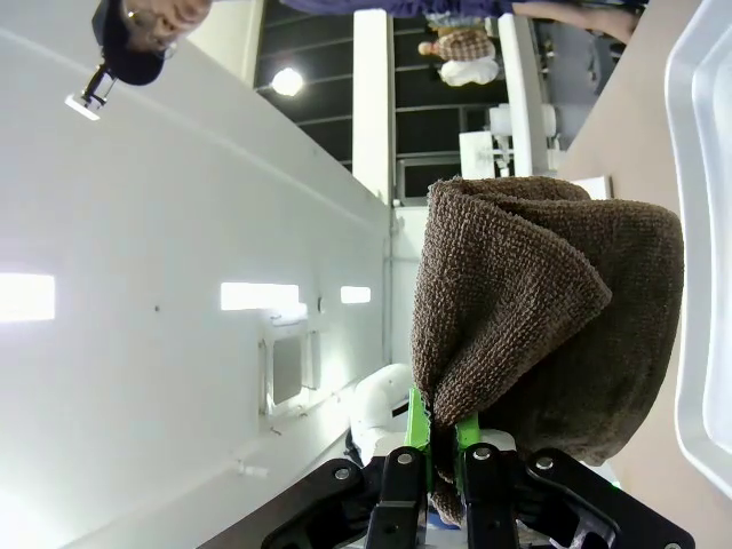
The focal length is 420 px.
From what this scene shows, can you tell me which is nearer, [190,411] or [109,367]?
[109,367]

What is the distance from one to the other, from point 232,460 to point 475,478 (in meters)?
2.685

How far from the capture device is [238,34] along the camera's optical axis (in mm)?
4645

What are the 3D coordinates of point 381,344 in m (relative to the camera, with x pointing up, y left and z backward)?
(-0.770, -0.290, -5.526)

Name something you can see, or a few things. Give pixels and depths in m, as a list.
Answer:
- cloth (538, 310): 0.108 m

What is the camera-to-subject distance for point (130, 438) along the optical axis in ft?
5.520

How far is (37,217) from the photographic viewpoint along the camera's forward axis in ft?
4.205

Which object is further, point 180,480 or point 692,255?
point 180,480

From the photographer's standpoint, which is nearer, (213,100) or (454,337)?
(454,337)

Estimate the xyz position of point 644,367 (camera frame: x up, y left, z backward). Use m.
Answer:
(-0.028, -0.100, -0.121)

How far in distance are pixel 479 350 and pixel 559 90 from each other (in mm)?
4208

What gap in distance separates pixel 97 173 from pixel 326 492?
1.973 metres

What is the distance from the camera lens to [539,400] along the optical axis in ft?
0.428

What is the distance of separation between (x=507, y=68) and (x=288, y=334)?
95.44 inches

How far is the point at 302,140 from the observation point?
3580 mm

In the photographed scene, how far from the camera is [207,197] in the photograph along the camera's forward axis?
2.344 meters

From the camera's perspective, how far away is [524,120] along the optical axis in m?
1.769

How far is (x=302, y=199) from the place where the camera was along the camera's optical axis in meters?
3.569
